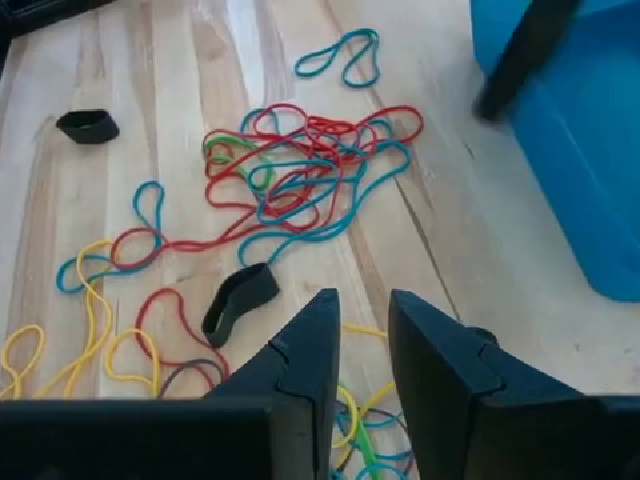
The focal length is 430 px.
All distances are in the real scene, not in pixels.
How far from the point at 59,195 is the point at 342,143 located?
24.5cm

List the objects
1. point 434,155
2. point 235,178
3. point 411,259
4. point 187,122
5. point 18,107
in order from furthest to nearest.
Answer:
point 18,107, point 187,122, point 235,178, point 434,155, point 411,259

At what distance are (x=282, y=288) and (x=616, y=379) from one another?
18.8 centimetres

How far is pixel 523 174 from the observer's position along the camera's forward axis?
0.923 ft

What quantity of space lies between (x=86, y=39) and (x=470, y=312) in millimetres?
517

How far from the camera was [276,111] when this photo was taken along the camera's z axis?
0.364m

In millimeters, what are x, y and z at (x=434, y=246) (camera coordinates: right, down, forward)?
(71, 4, 269)

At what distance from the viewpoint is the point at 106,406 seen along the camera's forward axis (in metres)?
0.036

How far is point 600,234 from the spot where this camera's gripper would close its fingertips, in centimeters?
16.0

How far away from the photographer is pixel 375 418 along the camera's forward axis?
0.227m

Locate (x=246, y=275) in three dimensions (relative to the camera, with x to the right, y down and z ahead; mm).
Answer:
(-45, 22, 268)

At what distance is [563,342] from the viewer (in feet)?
0.737

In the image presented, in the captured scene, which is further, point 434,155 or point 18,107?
point 18,107

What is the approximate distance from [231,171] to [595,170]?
0.254 m

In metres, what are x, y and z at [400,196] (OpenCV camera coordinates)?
(0.055, -0.029, 0.294)

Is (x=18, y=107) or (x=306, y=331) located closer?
(x=306, y=331)

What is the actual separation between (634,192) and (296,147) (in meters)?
0.227

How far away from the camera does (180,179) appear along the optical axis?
1.144 feet

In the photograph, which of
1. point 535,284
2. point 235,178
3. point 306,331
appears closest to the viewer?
point 306,331

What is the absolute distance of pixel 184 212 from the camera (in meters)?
0.330

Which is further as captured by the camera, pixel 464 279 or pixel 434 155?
pixel 434 155

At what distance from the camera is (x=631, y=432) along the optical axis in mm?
35

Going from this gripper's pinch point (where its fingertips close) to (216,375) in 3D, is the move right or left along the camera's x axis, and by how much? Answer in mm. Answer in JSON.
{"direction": "left", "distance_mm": 74}

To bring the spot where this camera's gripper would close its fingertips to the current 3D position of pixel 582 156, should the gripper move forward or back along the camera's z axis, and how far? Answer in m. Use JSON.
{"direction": "forward", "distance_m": 0.094}

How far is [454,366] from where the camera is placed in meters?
0.068

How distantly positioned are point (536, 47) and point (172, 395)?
0.945 feet

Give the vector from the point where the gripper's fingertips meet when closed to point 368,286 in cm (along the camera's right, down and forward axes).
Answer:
(1.7, 1.0, 15.8)
